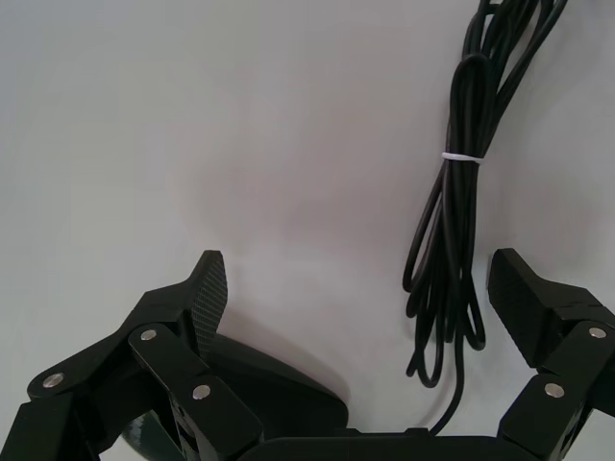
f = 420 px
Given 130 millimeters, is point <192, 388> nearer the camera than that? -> yes
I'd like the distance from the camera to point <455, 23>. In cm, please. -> approx. 13.1 centimeters
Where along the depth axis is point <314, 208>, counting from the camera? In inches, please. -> approx. 6.2 inches
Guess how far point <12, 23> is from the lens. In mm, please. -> approx. 178 millimeters
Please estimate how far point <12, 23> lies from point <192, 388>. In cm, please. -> approx. 17.8 centimeters
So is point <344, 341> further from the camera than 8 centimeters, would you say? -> yes
